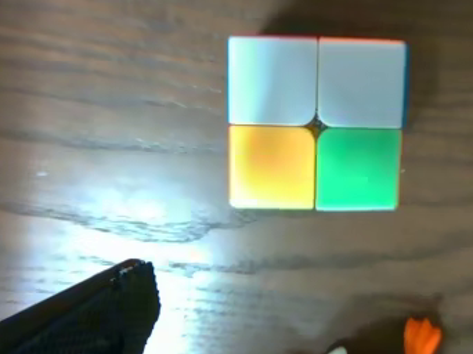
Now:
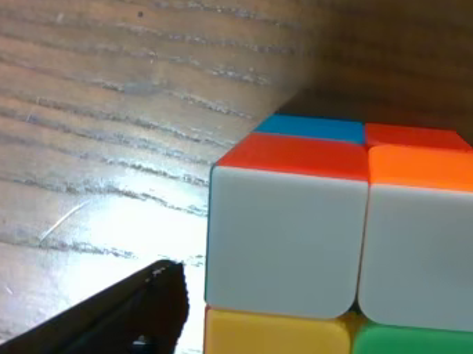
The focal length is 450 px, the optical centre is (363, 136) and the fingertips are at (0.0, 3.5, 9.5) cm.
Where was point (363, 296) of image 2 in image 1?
[320, 110]
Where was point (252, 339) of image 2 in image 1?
[257, 142]
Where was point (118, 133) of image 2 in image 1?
[146, 59]
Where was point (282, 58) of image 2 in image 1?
out of view
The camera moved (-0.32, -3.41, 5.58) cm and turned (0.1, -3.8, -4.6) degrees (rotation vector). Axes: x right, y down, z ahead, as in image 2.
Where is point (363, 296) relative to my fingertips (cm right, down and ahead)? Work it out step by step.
Same point in image 1: (320, 110)
Lens distortion: small
With the camera's turn undone = (320, 110) rotated by (-0.1, 3.8, 4.6) degrees = (352, 109)
Parallax in y = 109 - 296 = -187 px
Pixels from centre = 109 - 136 = -27 px
Depth = (focal length * move down - pixels from centre * move ahead) / parallax = (450 * (-3.41) - (-27) * 5.58) / (-187) = (-1534.5 - (-150.66)) / (-187) = -1383.84 / (-187) = 7.4 cm
Right of the camera = (x - centre x) * depth / focal length = (363 - 363) * 7.4 / 450 = 0.0 cm
Down from the camera = (y - centre y) * depth / focal length = (296 - 136) * 7.4 / 450 = 2.6 cm
From the fingertips = (right, down, depth) - fingertips = (0.0, 2.6, 7.4) - (0.0, 3.5, 9.5) = (0.0, -0.9, -2.1) cm
If I closed now, would that point be between the fingertips? maybe
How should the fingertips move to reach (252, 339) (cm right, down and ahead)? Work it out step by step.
Same point in image 1: (257, 142)
Lens distortion: small
With the camera's turn undone = (257, 142) rotated by (-0.1, 3.8, 4.6) degrees = (288, 135)
Parallax in y = 135 - 339 = -204 px
Pixels from centre = 135 - 136 = -1 px
Depth = (focal length * move down - pixels from centre * move ahead) / parallax = (450 * (-3.41) - (-1) * 5.58) / (-204) = (-1534.5 - (-5.58)) / (-204) = -1528.92 / (-204) = 7.5 cm
Right of the camera = (x - centre x) * depth / focal length = (252 - 363) * 7.5 / 450 = -1.9 cm
Down from the camera = (y - centre y) * depth / focal length = (339 - 136) * 7.5 / 450 = 3.4 cm
From the fingertips = (right, down, depth) - fingertips = (-1.9, 3.4, 7.5) - (0.0, 3.5, 9.5) = (-1.9, -0.1, -2.0) cm
If I closed now, would that point be between the fingertips? yes
